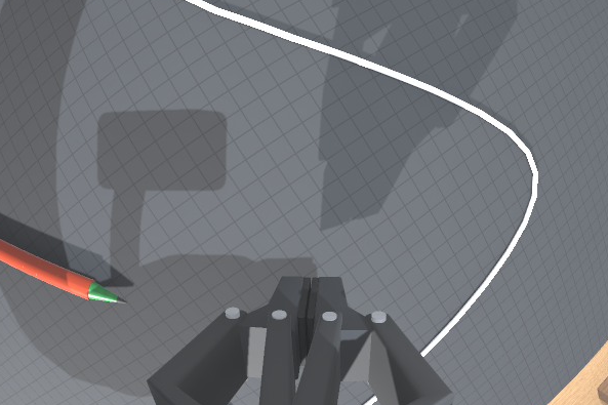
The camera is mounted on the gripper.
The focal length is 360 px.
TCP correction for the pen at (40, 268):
0.133 meters left / 0.007 meters up.
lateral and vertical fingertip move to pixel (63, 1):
0.128 meters left / 0.136 meters up.
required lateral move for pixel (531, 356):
Right.
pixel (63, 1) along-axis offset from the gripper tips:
0.019 meters.
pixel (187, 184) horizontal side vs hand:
Left.
